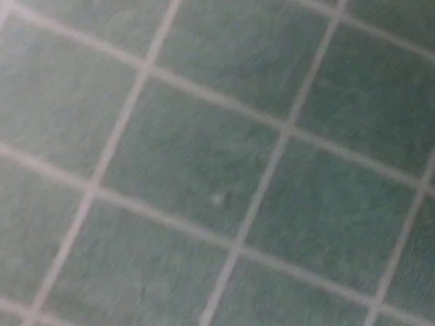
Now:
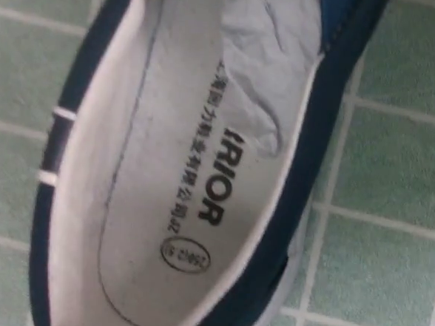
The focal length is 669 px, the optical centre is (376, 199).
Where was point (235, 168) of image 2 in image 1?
out of view
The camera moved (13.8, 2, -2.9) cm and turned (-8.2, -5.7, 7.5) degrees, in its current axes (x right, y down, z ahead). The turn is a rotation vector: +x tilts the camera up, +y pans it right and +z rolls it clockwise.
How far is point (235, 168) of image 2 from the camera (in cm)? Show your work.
In image 1: out of view, so can't triangulate
Estimated depth ≈ 22.8 cm
